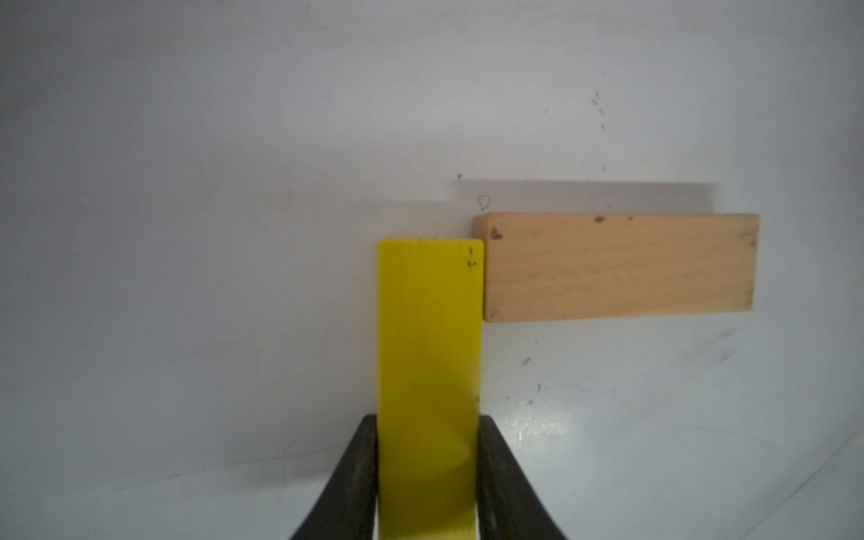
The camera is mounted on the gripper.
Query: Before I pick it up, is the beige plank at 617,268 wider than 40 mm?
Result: No.
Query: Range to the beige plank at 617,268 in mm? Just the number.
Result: 88
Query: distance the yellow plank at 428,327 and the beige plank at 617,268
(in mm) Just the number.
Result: 57
